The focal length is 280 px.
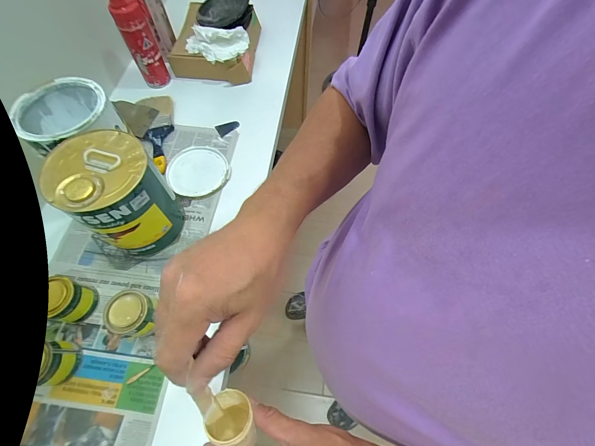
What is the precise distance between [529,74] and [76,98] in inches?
28.58

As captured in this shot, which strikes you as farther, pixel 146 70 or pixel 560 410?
pixel 146 70

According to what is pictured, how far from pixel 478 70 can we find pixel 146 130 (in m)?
0.745

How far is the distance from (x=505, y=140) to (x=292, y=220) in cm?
15.5

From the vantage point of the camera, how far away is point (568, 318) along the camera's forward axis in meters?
0.137

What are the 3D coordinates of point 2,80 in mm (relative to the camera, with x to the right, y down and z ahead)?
(-748, -361, 710)

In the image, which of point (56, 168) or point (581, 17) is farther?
point (56, 168)

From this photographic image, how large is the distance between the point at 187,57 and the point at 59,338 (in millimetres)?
713

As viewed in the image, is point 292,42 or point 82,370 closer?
point 82,370

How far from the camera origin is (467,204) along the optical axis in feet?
0.562

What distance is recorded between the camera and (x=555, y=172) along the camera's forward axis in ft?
0.443

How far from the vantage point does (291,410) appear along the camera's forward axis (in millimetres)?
1094

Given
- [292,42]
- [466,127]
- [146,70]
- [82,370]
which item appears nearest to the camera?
[466,127]

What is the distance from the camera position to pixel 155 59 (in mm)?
725

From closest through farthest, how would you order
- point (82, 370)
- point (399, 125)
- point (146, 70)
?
point (399, 125), point (82, 370), point (146, 70)

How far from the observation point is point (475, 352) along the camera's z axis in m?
0.175

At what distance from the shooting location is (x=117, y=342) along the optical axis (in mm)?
515

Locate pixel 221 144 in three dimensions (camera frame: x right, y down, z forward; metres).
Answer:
(-0.196, -0.203, 0.721)

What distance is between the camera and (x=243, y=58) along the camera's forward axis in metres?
0.771

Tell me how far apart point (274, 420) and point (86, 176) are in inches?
17.41

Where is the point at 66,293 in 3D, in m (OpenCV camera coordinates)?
(-0.402, 0.122, 0.486)

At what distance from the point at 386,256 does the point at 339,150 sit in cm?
12.8

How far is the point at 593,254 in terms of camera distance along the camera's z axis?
5.05 inches
